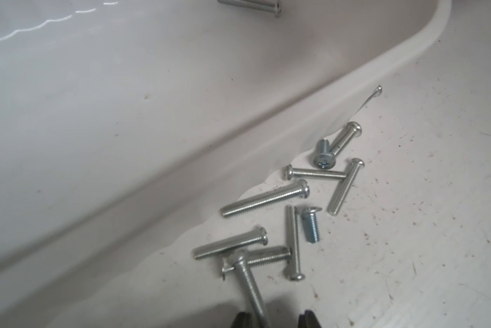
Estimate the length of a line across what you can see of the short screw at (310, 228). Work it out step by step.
Actual size ≈ 1.6 cm
Opposite edges: (310, 207), (310, 242)
Apparent size = 242 - 207 = 35 px
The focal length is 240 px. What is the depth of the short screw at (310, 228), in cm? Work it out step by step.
Depth = focal length * actual size / apparent size = 240 * 1.6 / 35 = 11.0 cm
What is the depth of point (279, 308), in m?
0.10
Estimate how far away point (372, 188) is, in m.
0.13
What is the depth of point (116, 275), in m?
0.10
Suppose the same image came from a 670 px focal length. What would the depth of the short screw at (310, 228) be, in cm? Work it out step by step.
Depth = focal length * actual size / apparent size = 670 * 1.6 / 35 = 30.6 cm
